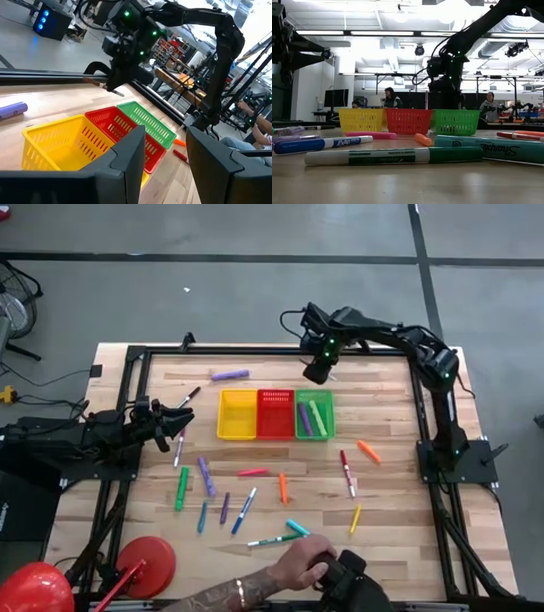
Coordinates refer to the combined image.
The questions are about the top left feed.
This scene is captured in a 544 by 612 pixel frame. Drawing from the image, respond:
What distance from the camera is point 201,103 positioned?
717mm

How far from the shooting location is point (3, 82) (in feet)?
1.175

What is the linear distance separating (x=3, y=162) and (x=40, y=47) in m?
2.984

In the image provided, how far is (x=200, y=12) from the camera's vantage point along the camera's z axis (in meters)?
0.466

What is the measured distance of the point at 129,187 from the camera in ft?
0.210

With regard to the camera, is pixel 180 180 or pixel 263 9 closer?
pixel 180 180

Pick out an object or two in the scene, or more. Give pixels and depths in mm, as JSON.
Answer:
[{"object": "yellow basket", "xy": [63, 141], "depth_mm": 301}]

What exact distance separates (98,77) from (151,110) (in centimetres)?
23.1

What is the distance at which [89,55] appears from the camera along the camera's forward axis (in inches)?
149.56

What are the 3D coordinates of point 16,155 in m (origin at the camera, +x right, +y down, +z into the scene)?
(-0.162, 0.072, 0.262)

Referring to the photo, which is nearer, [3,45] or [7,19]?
[3,45]

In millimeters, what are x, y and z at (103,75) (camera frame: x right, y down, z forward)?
(-116, -97, 680)

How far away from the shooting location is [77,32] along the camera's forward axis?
3.861 meters

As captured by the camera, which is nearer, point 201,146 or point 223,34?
point 201,146

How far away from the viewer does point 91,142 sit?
311 millimetres

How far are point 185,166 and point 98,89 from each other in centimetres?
34.9

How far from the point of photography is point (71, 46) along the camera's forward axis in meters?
3.672

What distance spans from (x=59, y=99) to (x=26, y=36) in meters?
3.027
